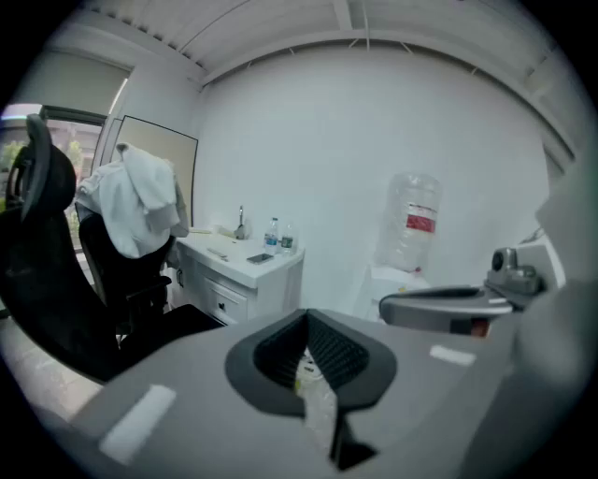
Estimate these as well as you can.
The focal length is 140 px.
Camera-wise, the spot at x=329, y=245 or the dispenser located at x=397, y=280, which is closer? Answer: dispenser located at x=397, y=280
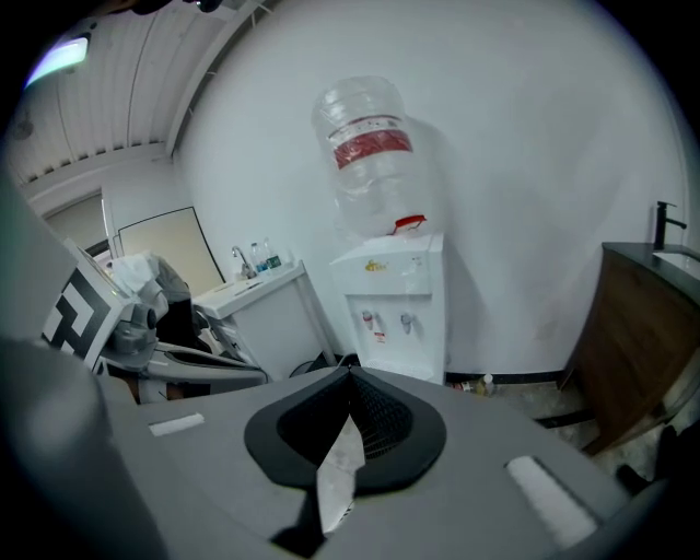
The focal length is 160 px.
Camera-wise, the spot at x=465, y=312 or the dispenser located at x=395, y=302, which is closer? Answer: dispenser located at x=395, y=302
